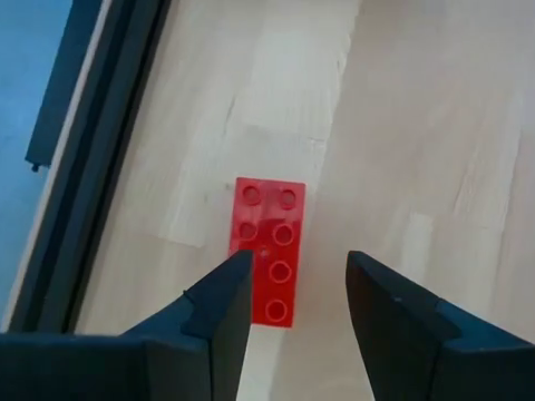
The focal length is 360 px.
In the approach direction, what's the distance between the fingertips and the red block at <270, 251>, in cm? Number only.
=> 4.5
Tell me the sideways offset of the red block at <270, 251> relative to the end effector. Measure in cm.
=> 1.0 left
